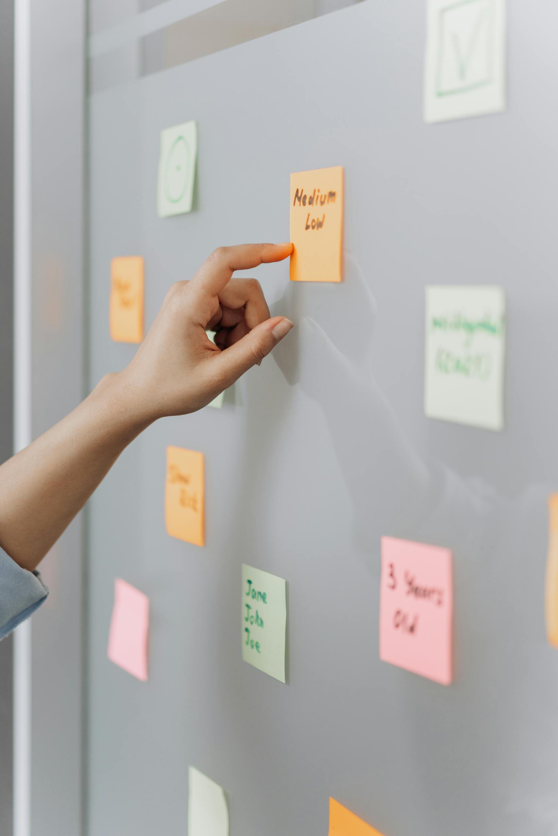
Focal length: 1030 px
Operator: When you look at this photo, can you tell me which of the two, the spot at (106, 112) or the white sticky note @ (464, 354), is positioned farther away from the camera that took it?
Robot: The spot at (106, 112) lies farther out.
Operator: Along the viewing direction, how far away is the blurred orange note @ (316, 225), in inches?
Robot: About 26.4 inches.
Operator: Estimate, in the real 3D scene, the distance from the white sticky note @ (464, 354) to the pink sticky note @ (416, 608). (in inches)
Robot: They're about 6.2 inches apart.
